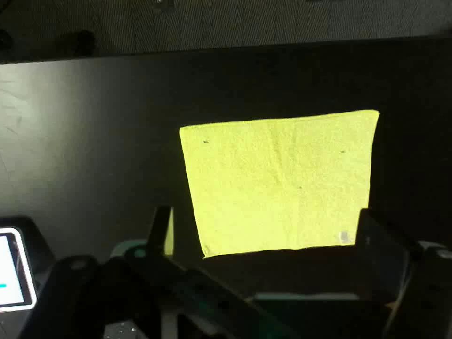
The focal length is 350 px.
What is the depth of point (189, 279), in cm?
9.4
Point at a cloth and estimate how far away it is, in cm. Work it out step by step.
Position in the image: (279, 170)
Edges: (190, 192), (370, 176)
Apparent size = √((370 - 190)² + (192 - 176)²) = 181 px
Physical size ≈ 35.8 cm
Depth = focal length × physical size / apparent size = 350 × 35.8 / 181 = 69.2 cm
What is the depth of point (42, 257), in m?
0.791
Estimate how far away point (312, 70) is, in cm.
58.7
